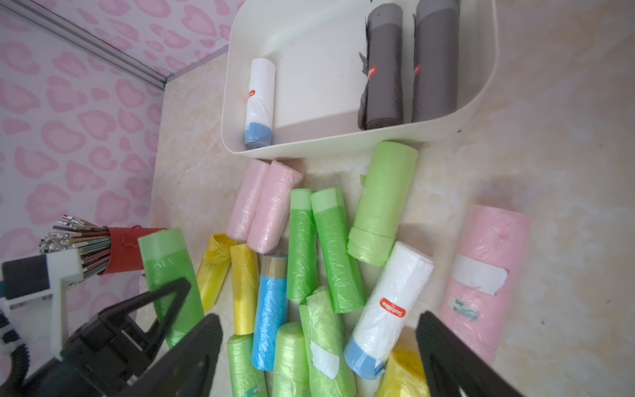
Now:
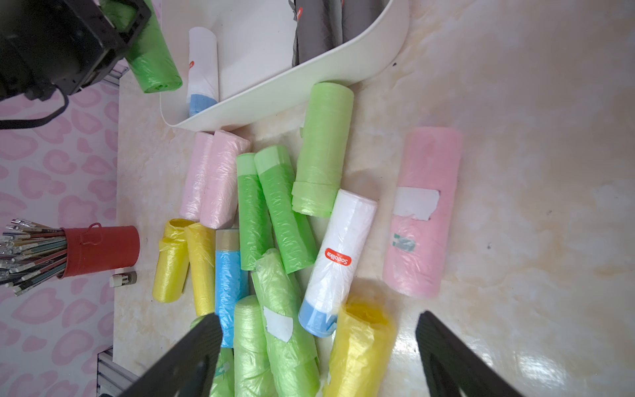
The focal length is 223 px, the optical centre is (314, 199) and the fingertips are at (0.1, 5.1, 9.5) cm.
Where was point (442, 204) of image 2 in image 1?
[508, 282]
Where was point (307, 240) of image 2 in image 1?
[357, 282]
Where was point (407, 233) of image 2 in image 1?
[471, 303]
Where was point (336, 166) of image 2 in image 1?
[396, 220]
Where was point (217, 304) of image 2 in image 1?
[257, 327]
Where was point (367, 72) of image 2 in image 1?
[434, 137]
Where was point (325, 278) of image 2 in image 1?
[378, 326]
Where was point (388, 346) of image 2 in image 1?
out of view
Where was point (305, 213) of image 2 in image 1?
[362, 260]
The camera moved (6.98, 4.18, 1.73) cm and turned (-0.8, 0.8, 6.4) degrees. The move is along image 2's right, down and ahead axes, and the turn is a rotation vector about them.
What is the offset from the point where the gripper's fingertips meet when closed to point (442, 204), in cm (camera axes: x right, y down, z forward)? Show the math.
Same point in image 1: (508, 282)
Lens distortion: small
Corrected for the turn = (508, 282) rotated by (0.8, -0.8, -6.4) degrees = (509, 256)
Disparity in x = 509 - 442 = 67 px
Pixels from centre = 509 - 314 = 195 px
Depth = (focal length * move right - pixels from centre * move ahead) / disparity = (223 * 6.98 - 195 * 1.73) / 67 = (1556.54 - 337.35) / 67 = 1219.19 / 67 = 18.2 cm
Right of the camera = (x - centre x) * depth / focal length = (442 - 314) * 18.2 / 223 = 10.4 cm
Down from the camera = (y - centre y) * depth / focal length = (204 - 199) * 18.2 / 223 = 0.4 cm
Offset = (right, down, depth) - fingertips = (10.4, 0.4, 18.2) - (0.1, 5.1, 9.5) = (10.3, -4.7, 8.7) cm
Between the fingers? no
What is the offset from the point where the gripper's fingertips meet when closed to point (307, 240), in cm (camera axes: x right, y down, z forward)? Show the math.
Same point in image 1: (357, 282)
Lens distortion: small
Corrected for the turn = (357, 282) rotated by (0.8, -0.8, -6.4) degrees = (362, 273)
Disparity in x = 362 - 307 = 55 px
Pixels from centre = 362 - 314 = 48 px
Depth = (focal length * move right - pixels from centre * move ahead) / disparity = (223 * 6.98 - 48 * 1.73) / 55 = (1556.54 - 83.04) / 55 = 1473.5 / 55 = 26.8 cm
Right of the camera: about -0.8 cm
Down from the camera: about 4.6 cm
Offset = (right, down, depth) - fingertips = (-0.8, 4.6, 26.8) - (0.1, 5.1, 9.5) = (-0.9, -0.5, 17.3) cm
Between the fingers? no
